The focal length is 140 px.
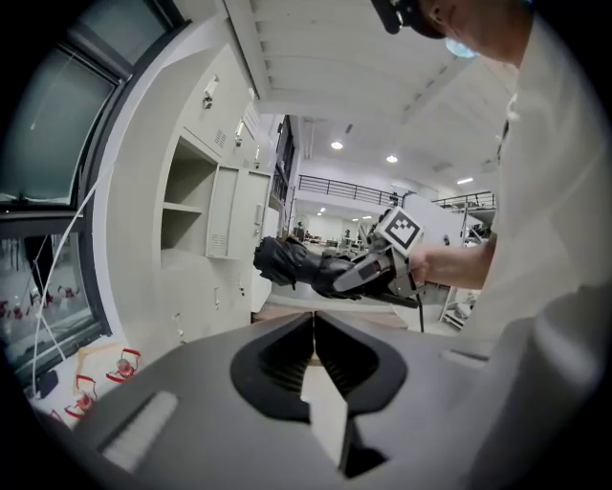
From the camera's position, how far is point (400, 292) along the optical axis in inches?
9.29

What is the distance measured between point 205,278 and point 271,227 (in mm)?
968

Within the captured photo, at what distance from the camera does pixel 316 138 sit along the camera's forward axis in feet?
16.656

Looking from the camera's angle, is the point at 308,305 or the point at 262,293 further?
the point at 308,305

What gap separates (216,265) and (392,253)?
747mm

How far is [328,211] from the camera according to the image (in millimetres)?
6343

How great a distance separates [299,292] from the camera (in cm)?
189.7

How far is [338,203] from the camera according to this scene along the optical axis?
635.1cm

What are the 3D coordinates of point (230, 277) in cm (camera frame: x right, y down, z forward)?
(-47.9, 20.4, 82.2)

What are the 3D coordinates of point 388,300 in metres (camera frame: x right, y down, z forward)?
(0.156, 0.108, 0.248)

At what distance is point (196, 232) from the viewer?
1.904 feet

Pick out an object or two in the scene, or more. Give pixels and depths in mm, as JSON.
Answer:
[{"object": "umbrella", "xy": [290, 264], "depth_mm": 254}]

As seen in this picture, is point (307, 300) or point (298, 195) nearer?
point (307, 300)

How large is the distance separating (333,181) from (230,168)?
20.852 ft

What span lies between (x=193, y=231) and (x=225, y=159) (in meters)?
0.372

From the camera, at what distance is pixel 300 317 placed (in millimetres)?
96

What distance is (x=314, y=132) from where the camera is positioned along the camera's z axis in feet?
15.534

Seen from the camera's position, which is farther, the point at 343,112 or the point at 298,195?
the point at 298,195
